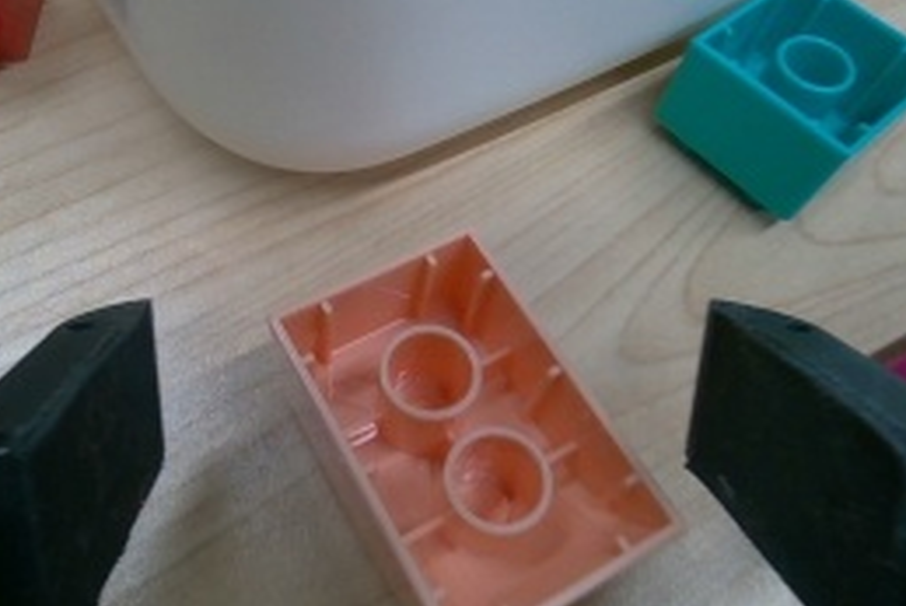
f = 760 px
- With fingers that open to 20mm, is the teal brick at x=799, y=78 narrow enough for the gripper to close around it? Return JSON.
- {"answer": false}
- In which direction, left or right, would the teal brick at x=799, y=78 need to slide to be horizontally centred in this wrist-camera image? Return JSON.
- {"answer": "left"}
